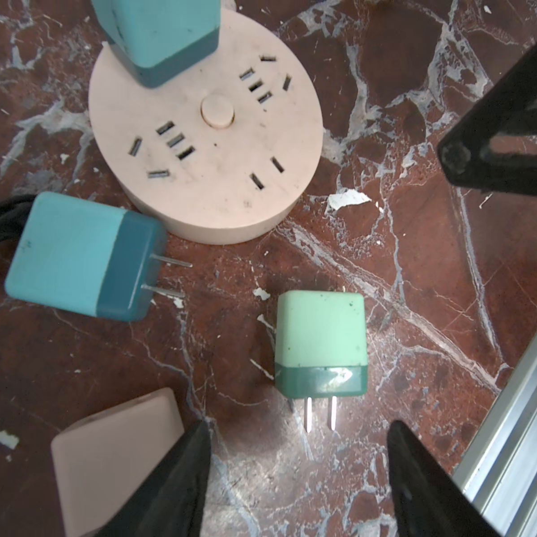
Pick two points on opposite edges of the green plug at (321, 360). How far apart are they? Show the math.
True size ≈ 4.4 cm
Endpoints: (274, 360), (368, 360)
Apparent size = 368 − 274 = 94 px
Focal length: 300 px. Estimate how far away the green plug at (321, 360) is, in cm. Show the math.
Distance = focal length × true size / apparent size = 300 × 4.4 / 94 = 14.0 cm
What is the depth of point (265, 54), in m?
0.146
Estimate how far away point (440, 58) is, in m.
0.218
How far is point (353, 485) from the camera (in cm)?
15.8
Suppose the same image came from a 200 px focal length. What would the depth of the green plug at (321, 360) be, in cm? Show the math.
Distance = focal length × true size / apparent size = 200 × 4.4 / 94 = 9.4 cm
